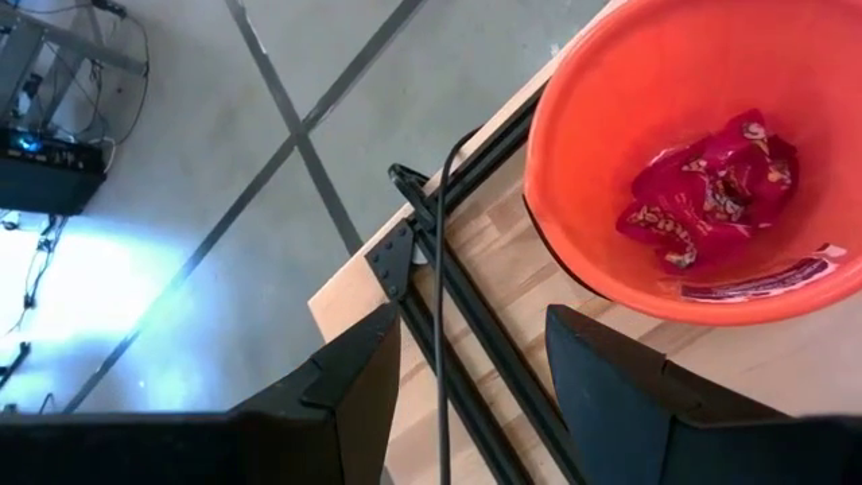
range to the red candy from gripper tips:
245 mm
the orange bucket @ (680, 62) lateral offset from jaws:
Right by 130 mm
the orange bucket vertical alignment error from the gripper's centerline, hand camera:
Up by 70 mm
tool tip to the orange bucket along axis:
172 mm
